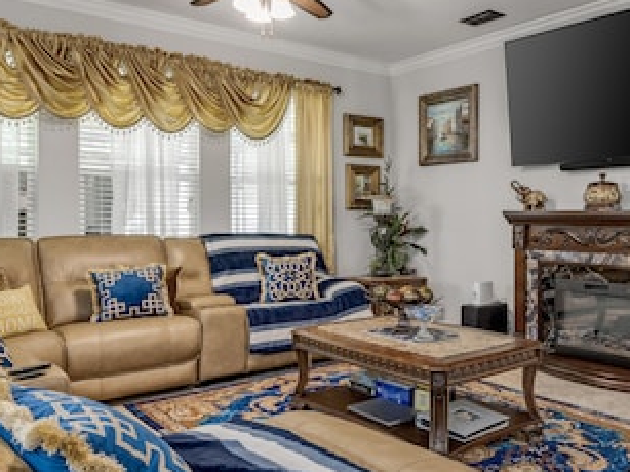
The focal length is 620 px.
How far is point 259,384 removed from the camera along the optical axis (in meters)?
4.16

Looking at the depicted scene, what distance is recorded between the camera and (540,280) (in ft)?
14.0

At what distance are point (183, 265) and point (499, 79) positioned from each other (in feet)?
9.61

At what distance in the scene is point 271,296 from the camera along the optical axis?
4.84 meters

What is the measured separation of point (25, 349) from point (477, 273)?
333 cm

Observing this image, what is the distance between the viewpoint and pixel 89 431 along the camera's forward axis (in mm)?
1137

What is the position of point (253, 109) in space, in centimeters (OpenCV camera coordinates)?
(-47, -106, 540)

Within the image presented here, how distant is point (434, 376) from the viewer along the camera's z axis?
2.52 m

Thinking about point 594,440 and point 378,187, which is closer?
point 594,440

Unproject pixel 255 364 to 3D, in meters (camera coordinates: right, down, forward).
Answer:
(-0.36, 0.87, 4.38)

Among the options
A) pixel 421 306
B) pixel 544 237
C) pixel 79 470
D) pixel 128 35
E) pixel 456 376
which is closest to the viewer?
pixel 79 470

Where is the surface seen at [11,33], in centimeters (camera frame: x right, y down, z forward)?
(-192, -133, 455)

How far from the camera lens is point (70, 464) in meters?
1.08

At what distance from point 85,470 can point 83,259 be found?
11.6 ft

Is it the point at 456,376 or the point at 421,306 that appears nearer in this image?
the point at 456,376

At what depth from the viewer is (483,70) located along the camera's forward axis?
519cm

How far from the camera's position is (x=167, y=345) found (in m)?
4.04

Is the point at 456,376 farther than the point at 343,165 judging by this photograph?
No

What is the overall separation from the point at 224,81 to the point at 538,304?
3.07 meters

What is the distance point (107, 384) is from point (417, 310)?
1866 mm

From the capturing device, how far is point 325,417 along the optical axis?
1969 mm

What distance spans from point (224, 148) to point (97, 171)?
0.98 m

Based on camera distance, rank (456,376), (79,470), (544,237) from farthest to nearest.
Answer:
(544,237) → (456,376) → (79,470)
